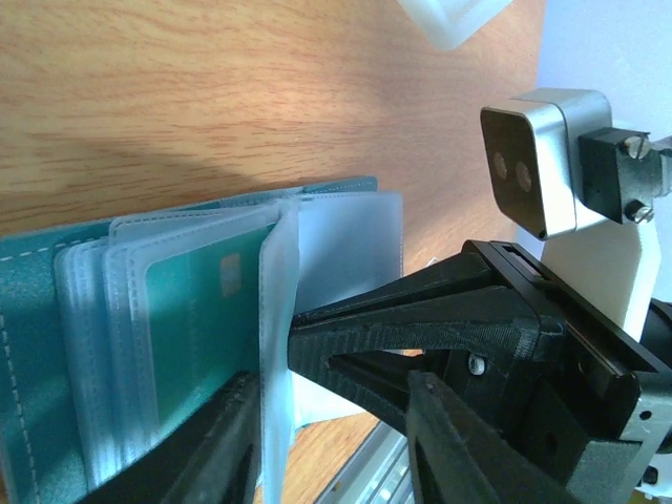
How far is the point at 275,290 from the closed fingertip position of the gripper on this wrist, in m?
0.037

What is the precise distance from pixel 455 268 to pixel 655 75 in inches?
21.17

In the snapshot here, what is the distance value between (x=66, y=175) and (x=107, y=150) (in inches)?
0.41

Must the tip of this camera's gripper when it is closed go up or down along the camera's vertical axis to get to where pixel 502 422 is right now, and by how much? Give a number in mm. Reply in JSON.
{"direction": "down", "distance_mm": 21}

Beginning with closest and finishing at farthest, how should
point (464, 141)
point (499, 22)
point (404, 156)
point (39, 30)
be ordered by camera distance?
point (39, 30), point (404, 156), point (464, 141), point (499, 22)

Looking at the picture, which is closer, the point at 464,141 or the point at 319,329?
the point at 319,329

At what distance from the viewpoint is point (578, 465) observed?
10.8 cm

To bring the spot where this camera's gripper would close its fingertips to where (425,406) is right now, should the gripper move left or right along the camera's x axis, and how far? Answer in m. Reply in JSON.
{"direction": "right", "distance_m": 0.017}

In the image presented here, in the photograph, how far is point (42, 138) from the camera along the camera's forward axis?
0.264ft

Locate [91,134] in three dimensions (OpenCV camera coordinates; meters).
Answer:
(-0.052, -0.025, 0.088)

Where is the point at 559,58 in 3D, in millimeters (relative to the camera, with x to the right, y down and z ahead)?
(302, -254, 542)

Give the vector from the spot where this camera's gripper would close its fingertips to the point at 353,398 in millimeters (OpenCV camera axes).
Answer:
(7, 18, 48)

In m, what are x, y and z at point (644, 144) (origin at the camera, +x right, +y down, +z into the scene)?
(0.078, -0.026, 0.102)

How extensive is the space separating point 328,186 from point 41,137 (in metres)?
0.103

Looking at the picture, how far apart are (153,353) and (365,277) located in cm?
9.5

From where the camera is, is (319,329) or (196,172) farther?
(319,329)

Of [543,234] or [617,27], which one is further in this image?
[617,27]

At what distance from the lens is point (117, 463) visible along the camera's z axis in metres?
0.093

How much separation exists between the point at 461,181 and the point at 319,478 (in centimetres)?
23.2

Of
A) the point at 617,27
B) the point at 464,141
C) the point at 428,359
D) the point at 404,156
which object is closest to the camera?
the point at 428,359

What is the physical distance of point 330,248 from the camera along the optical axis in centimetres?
15.2

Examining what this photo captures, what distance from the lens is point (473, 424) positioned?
0.219ft

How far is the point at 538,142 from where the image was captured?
4.47 inches

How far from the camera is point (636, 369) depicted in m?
0.108

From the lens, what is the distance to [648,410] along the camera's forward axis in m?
0.100

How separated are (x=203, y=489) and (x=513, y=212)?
5.17 inches

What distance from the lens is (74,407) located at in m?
0.088
